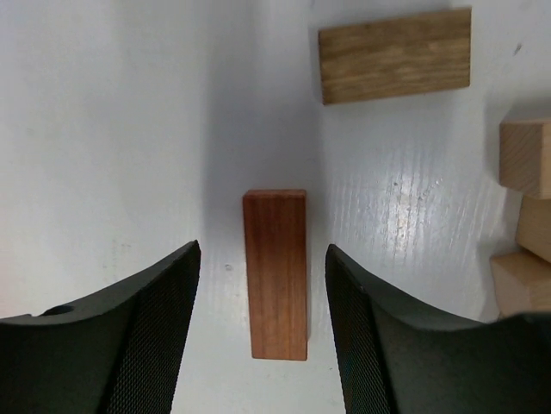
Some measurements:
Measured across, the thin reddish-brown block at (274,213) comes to 1.1 inches.
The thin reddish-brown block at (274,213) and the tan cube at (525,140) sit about 4.2 inches from each other.
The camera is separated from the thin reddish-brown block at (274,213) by 6.1 inches.
